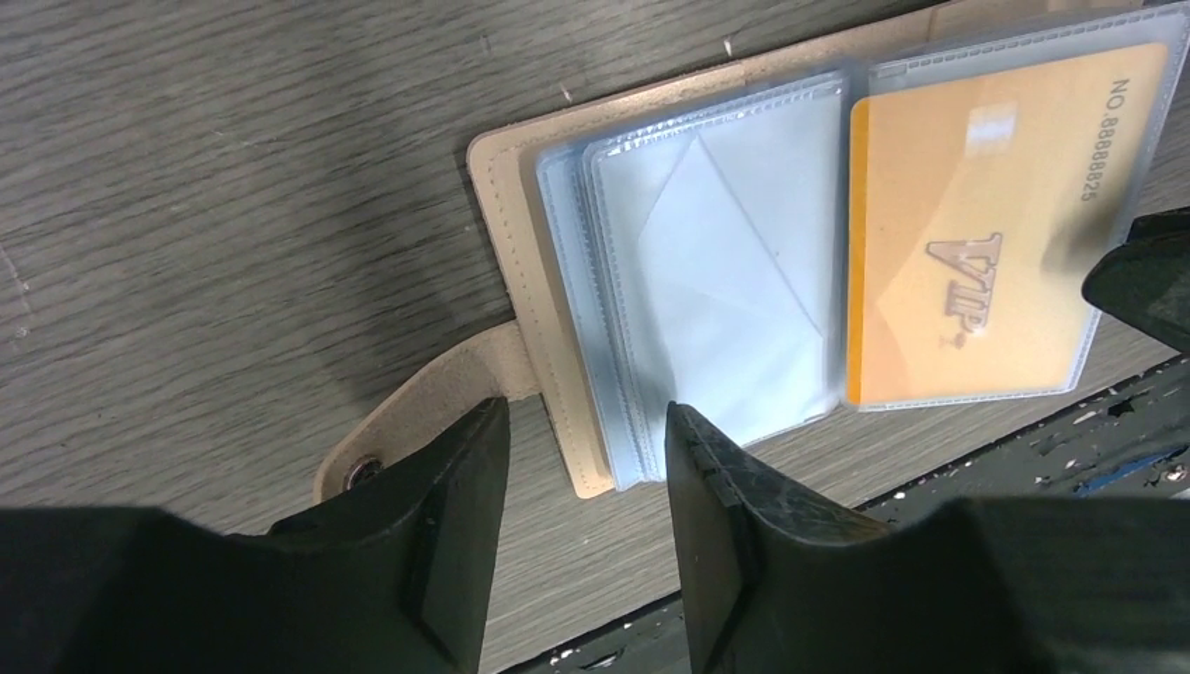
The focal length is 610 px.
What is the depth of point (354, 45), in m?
0.10
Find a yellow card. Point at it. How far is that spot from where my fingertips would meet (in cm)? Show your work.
Where the fingertips would meet: pixel (581, 413), depth ≈ 14.9 cm
Yellow card: pixel (994, 155), depth ≈ 12.3 cm
Ahead = object depth - fingertip depth = 12.3 - 14.9 = -2.6 cm
Right of the fingertips ≈ 8.5 cm
Down from the fingertips ≈ -5.6 cm
Straight-line distance = √(ahead² + right² + down²) = √((-2.6)² + 8.5² + (-5.6)²) = 10.5 cm
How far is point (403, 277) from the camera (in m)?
0.13
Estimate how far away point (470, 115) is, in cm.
11.3
